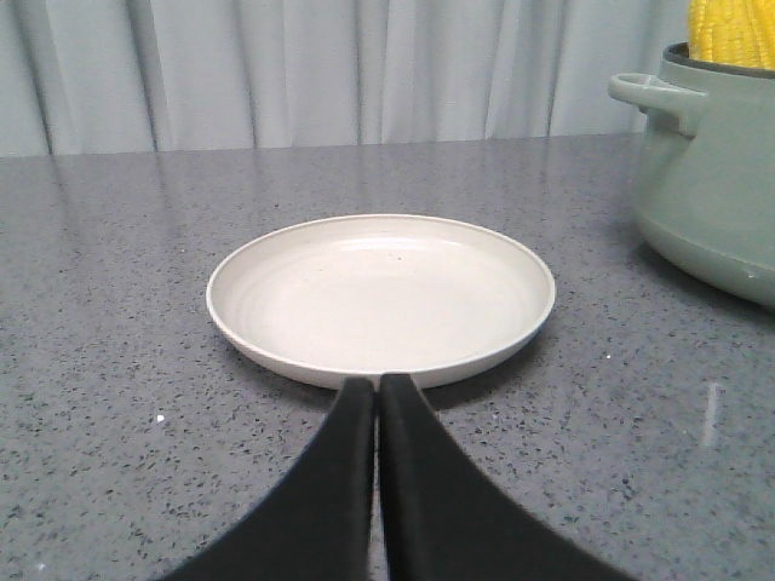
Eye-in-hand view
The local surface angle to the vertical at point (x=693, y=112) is 4 degrees.
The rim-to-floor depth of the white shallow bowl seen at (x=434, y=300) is 2.2 cm.
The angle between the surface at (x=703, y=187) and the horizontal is 87 degrees.
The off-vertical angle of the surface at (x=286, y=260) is 64 degrees.
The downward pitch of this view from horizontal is 28 degrees.
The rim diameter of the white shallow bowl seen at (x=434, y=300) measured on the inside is 18.9 cm.
